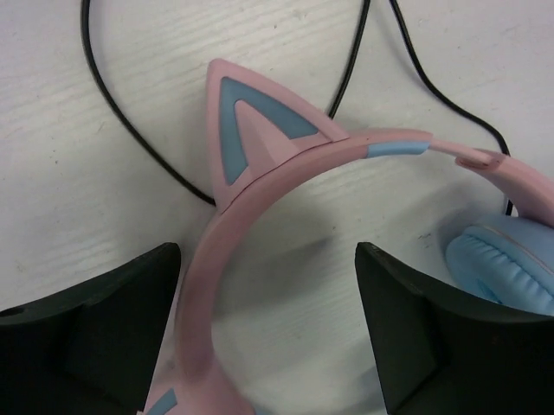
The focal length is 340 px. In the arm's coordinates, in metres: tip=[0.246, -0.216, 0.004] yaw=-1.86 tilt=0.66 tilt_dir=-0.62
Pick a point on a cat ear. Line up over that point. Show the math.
Cat ear: at (262, 124)
Going straight down, the gripper lands at: (258, 235)
Error right in the image ~ -0.003 m
Error up in the image ~ 0.053 m
Image right, in the arm's axes = (cos(yaw), sin(yaw)) = (cos(-1.86), sin(-1.86)) = (-0.285, -0.958)
Image up, in the arm's axes = (-sin(yaw), cos(yaw)) = (0.958, -0.285)
Move = error right * image right + error up * image up = -0.003 * (-0.285, -0.958) + 0.053 * (0.958, -0.285) = (0.052, -0.012) m
New position = tip + move = (0.246, -0.216) + (0.052, -0.012) = (0.298, -0.228) m
Distance to move = sqrt(0.052**2 + (-0.012)**2) = 0.053 m
Lined up already (within 0.02 m)? 0.053 >= 0.02, so no
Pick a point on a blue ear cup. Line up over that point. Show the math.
Blue ear cup: at (500, 259)
Going straight down, the gripper lands at: (258, 235)
Error right in the image ~ 0.097 m
Error up in the image ~ -0.003 m
Image right, in the arm's axes = (cos(yaw), sin(yaw)) = (cos(-1.86), sin(-1.86)) = (-0.285, -0.958)
Image up, in the arm's axes = (-sin(yaw), cos(yaw)) = (0.958, -0.285)
Move = error right * image right + error up * image up = 0.097 * (-0.285, -0.958) + (-0.003) * (0.958, -0.285) = (-0.031, -0.092) m
New position = tip + move = (0.246, -0.216) + (-0.031, -0.092) = (0.215, -0.308) m
Distance to move = sqrt((-0.031)**2 + (-0.092)**2) = 0.097 m
Lined up already (within 0.02 m)? 0.097 >= 0.02, so no
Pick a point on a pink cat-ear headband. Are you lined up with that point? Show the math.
Pink cat-ear headband: at (272, 142)
Going straight down, the gripper lands at: (258, 235)
Error right in the image ~ -0.001 m
Error up in the image ~ 0.048 m
Image right, in the arm's axes = (cos(yaw), sin(yaw)) = (cos(-1.86), sin(-1.86)) = (-0.285, -0.958)
Image up, in the arm's axes = (-sin(yaw), cos(yaw)) = (0.958, -0.285)
Move = error right * image right + error up * image up = -0.001 * (-0.285, -0.958) + 0.048 * (0.958, -0.285) = (0.046, -0.013) m
New position = tip + move = (0.246, -0.216) + (0.046, -0.013) = (0.292, -0.229) m
Distance to move = sqrt(0.046**2 + (-0.013)**2) = 0.048 m
Lined up (within 0.02 m)? 0.048 >= 0.02, so no
